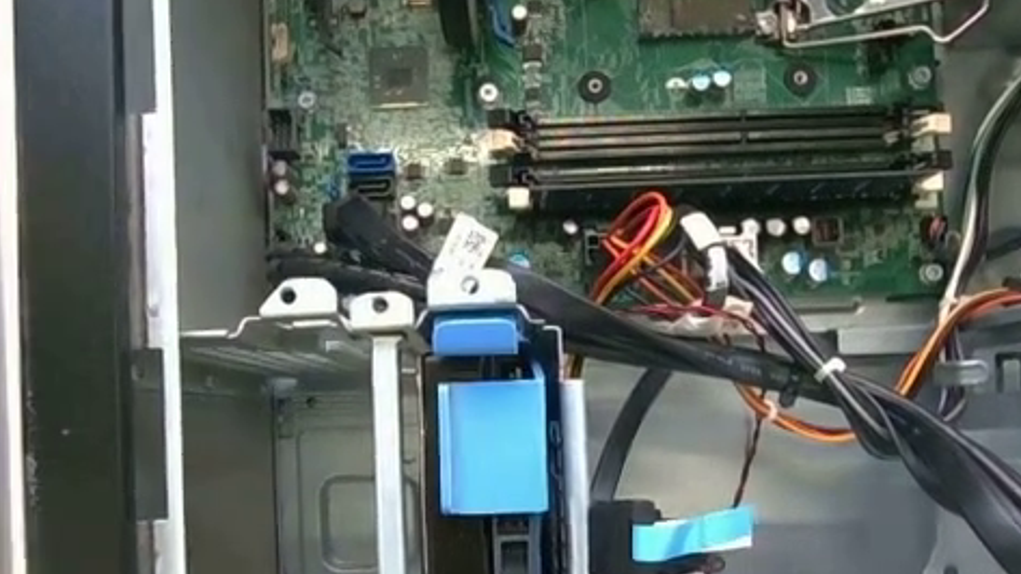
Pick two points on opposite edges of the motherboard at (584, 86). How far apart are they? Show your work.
Actual size ≈ 24.3 cm
Edge pixels: (266, 86), (935, 86)
Size in the image = 935 - 266 = 669 px
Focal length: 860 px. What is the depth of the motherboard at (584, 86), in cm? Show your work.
Distance from the camera = focal length × actual size / size in the image = 860 × 24.3 / 669 = 31.2 cm
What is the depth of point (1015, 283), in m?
0.281
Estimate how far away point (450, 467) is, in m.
0.168
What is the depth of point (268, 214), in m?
0.309
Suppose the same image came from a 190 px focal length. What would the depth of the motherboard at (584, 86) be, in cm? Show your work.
Distance from the camera = focal length × actual size / size in the image = 190 × 24.3 / 669 = 6.9 cm
